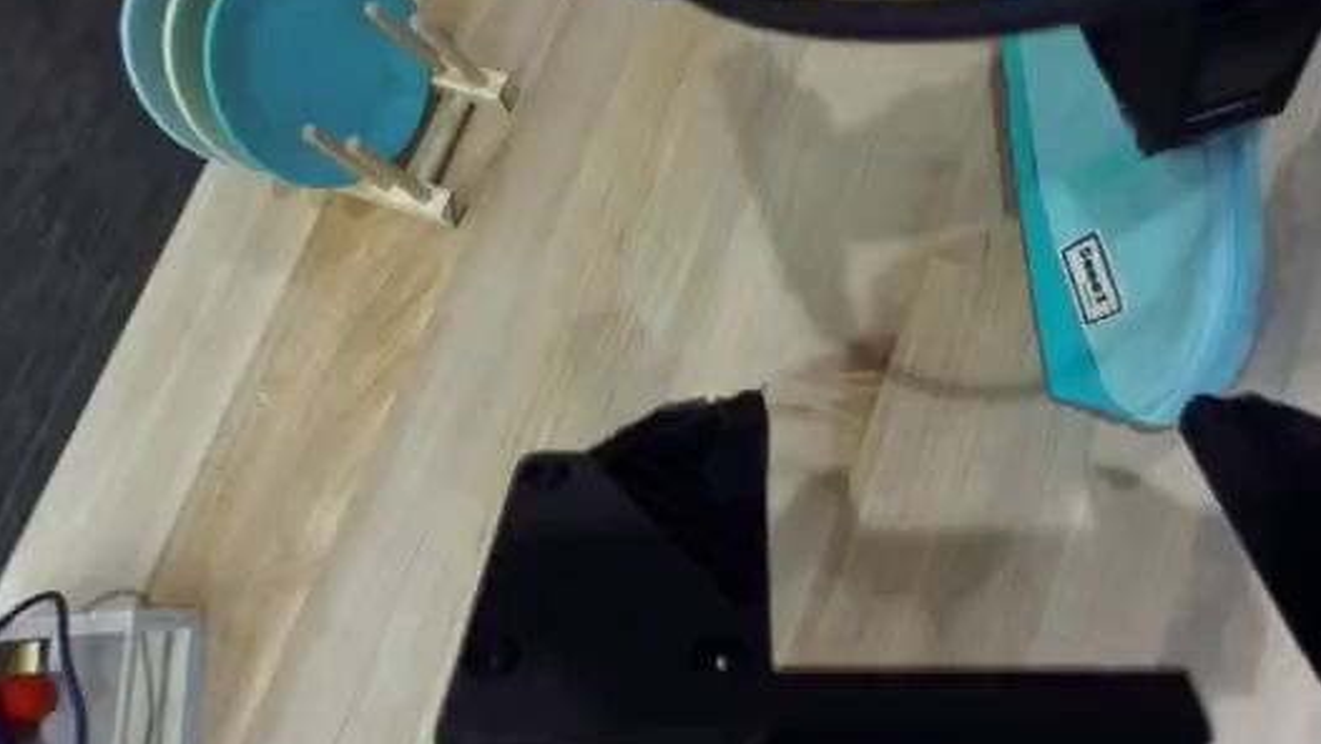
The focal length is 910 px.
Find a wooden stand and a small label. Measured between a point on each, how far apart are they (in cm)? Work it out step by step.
Wooden stand: at (395, 187), depth: about 45.2 cm
Small label: at (1088, 267), depth: about 35.1 cm
Gap across the image: about 31.1 cm
Depth gap = 45.2 - 35.1 = 10.1 cm
Straight-line distance = sqrt(gap across the image^2 + depth gap^2) = sqrt(31.1^2 + 10.1^2) = 32.7 cm
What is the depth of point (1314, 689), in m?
0.34
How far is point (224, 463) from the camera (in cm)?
46.7
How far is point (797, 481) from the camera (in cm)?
40.1
